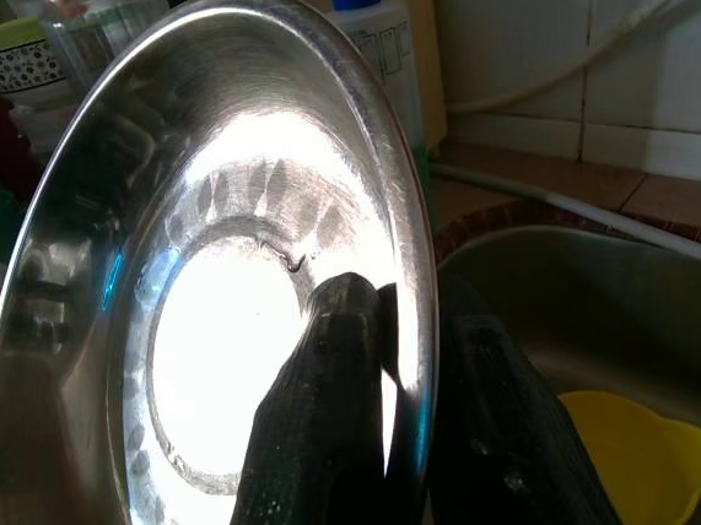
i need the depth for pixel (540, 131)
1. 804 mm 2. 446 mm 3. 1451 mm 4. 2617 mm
2
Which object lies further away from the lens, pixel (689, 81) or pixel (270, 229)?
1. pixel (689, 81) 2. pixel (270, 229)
1
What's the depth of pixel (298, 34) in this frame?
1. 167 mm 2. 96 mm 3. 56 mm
2
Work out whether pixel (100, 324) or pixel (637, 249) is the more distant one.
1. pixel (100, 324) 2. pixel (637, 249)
2
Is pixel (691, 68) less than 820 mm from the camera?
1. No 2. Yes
2
